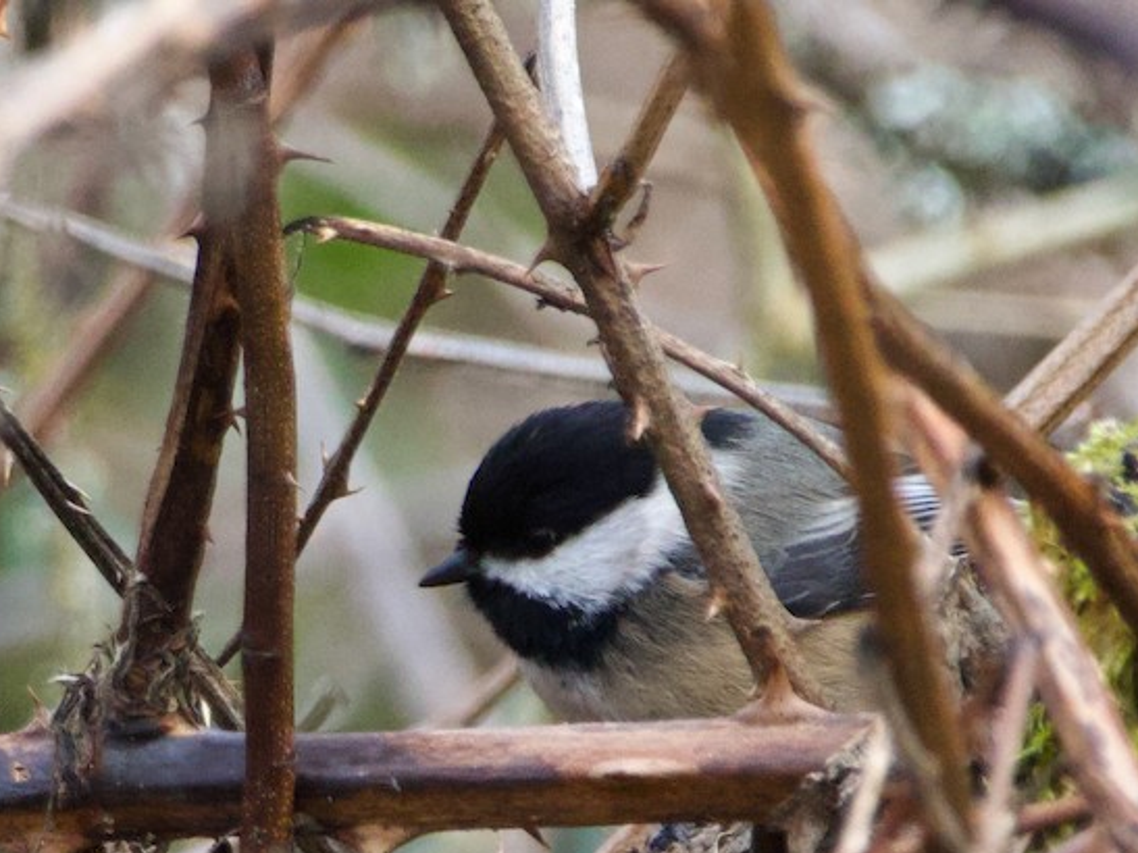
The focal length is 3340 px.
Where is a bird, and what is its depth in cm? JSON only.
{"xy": [652, 585], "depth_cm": 48.3}
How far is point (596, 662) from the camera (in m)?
0.482
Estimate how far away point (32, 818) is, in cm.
33.8
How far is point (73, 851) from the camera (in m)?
0.340
